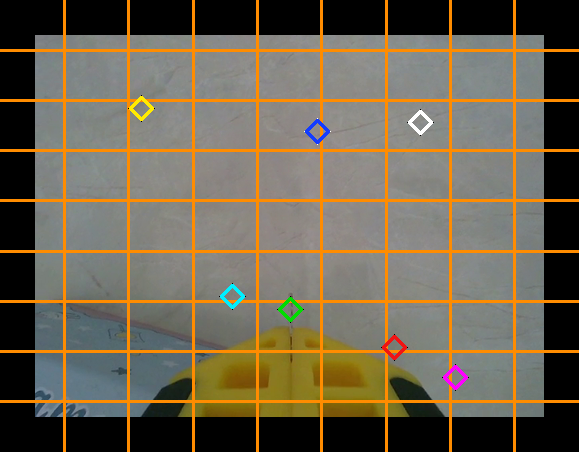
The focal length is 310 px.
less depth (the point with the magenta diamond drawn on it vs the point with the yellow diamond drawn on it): the point with the magenta diamond drawn on it
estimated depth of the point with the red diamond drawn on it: 14.9 cm
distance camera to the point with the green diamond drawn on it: 16.1 cm
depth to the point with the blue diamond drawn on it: 17.6 cm
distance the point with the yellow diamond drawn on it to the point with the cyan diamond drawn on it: 13.6 cm
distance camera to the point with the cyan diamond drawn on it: 16.8 cm
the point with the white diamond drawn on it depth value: 16.7 cm
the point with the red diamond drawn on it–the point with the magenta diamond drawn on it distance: 2.9 cm
